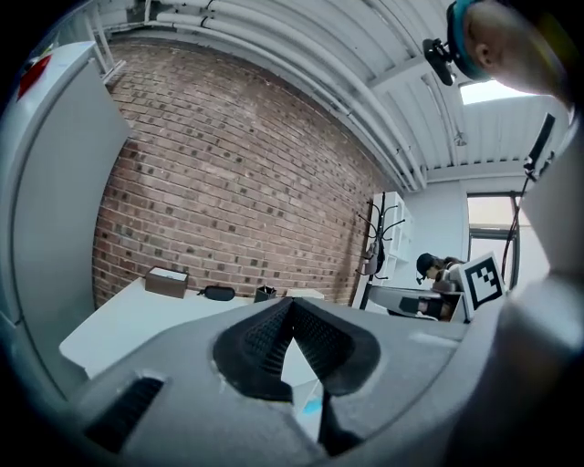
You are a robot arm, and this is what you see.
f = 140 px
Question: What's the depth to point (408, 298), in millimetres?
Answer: Roughly 136 millimetres from the viewpoint.

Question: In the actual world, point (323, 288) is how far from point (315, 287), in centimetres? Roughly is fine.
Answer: About 10 centimetres apart.

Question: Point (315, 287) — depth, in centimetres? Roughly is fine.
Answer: 112 centimetres, roughly.

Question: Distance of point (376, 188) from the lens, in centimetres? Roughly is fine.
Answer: 163 centimetres.

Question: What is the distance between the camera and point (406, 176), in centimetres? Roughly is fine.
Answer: It's roughly 178 centimetres from the lens.

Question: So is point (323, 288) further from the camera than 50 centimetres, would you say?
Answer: yes

